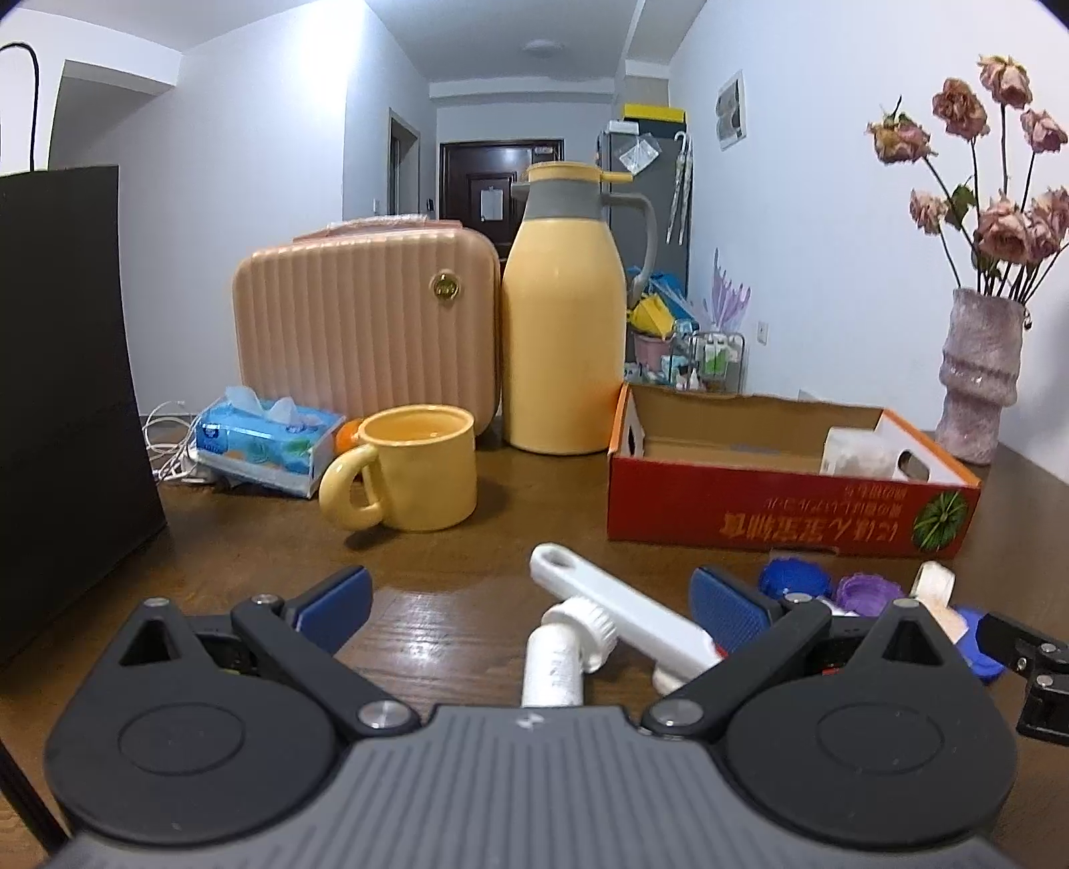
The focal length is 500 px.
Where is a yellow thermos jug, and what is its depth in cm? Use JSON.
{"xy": [564, 308], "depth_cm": 50.1}
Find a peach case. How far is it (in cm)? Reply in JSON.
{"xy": [364, 328], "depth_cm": 50.4}
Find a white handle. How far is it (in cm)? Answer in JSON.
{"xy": [614, 612], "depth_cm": 24.8}
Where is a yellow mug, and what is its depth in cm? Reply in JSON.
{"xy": [407, 478], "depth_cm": 37.7}
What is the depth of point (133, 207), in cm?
231.5
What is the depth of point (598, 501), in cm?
45.3
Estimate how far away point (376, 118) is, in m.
2.710
